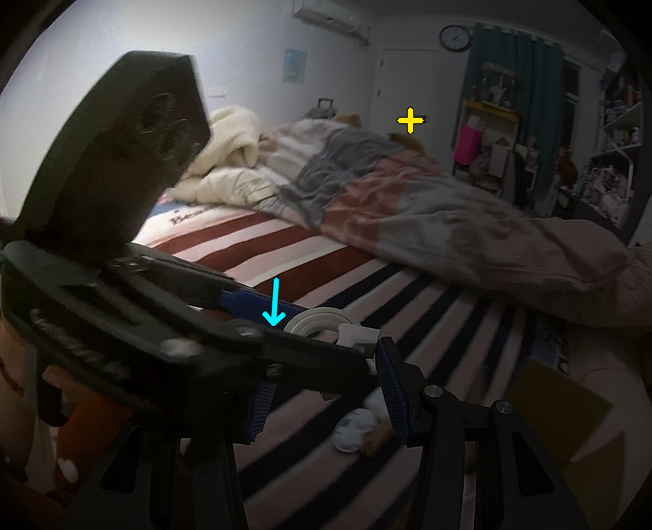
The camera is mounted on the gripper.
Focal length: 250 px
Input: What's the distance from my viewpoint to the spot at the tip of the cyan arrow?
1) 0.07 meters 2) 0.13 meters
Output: 2
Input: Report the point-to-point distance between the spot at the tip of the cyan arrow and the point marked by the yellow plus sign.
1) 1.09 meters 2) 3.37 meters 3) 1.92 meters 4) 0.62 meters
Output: 2
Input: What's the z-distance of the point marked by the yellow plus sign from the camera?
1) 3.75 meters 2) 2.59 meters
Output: 2
